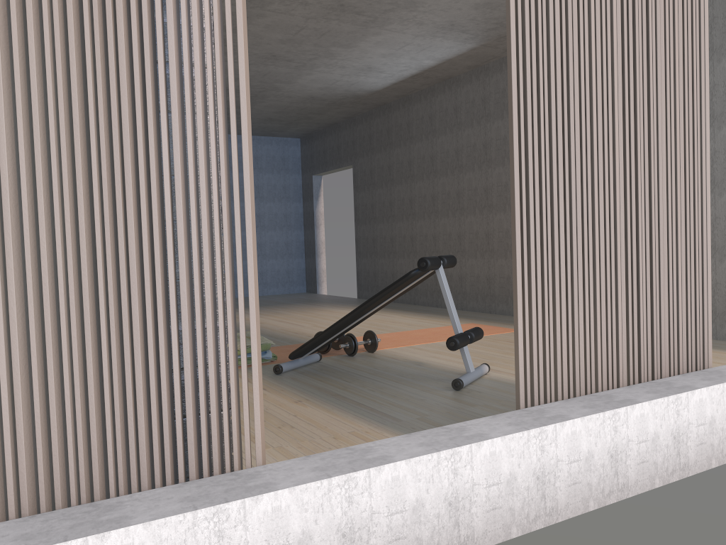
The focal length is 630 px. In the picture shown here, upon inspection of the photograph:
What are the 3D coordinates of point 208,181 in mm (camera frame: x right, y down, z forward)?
(-399, -236, 1627)

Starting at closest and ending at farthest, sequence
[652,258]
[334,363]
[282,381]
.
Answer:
[652,258]
[282,381]
[334,363]

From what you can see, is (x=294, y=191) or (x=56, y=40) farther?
(x=294, y=191)

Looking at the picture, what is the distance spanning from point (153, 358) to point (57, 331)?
224 millimetres

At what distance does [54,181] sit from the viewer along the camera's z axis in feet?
4.65

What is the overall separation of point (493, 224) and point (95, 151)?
232 inches

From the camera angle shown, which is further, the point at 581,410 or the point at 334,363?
the point at 334,363

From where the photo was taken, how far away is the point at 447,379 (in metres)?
3.81

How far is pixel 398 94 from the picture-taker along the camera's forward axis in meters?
8.17

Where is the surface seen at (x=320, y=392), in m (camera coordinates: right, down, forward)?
(-0.24, 0.68, 3.59)

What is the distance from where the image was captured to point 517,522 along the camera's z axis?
6.13 feet

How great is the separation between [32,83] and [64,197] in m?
0.26

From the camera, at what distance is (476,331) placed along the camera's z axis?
12.4 feet

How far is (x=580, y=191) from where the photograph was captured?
7.43ft

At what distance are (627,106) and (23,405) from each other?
2.22 meters

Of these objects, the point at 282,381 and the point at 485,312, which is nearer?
the point at 282,381

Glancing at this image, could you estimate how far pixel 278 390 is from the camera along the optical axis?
144 inches

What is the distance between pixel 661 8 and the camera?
248 cm

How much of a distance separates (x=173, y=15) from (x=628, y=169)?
1721 millimetres

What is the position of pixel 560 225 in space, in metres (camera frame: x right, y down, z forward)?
(0.70, -0.17, 2.23)

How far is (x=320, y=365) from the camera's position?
4.40 m

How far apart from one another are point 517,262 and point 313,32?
4.29 m

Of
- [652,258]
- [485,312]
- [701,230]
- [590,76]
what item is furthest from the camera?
[485,312]
